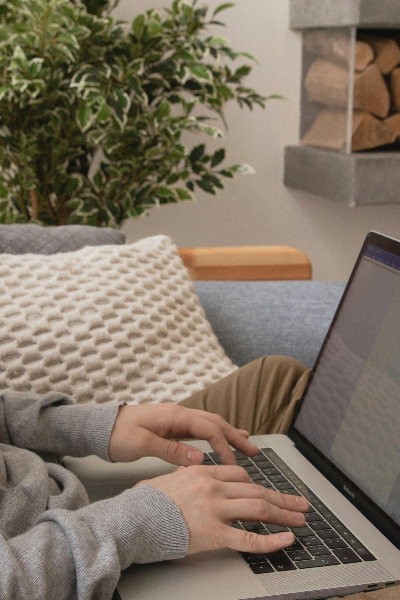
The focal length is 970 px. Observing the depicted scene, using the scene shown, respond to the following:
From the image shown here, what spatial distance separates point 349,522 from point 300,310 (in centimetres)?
72

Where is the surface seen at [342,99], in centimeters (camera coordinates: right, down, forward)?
(39, -55, 269)

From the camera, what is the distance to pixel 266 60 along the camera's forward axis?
293 centimetres

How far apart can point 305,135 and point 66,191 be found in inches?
35.6

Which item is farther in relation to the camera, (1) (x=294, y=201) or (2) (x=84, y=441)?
(1) (x=294, y=201)

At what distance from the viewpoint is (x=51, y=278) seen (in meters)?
1.47

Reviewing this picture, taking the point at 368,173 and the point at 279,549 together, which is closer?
the point at 279,549

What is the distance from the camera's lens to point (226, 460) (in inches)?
42.4

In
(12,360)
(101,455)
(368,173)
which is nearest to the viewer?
(101,455)

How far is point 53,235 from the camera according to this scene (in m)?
1.69

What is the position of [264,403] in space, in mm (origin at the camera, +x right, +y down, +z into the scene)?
(92, 148, 1384)

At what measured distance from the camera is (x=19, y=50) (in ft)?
6.84

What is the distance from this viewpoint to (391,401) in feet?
3.44

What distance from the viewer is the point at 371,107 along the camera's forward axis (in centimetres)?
267

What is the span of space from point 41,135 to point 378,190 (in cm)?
93

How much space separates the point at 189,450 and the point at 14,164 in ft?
5.13

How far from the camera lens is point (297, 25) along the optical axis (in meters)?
2.88

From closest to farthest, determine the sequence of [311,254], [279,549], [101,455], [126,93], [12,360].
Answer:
[279,549]
[101,455]
[12,360]
[126,93]
[311,254]

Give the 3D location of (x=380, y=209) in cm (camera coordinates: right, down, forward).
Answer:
(58, -29, 315)

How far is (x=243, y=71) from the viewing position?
2423 mm

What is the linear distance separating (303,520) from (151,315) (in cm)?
62

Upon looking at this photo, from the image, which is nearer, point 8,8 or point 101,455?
point 101,455

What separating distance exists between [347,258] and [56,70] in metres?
1.31
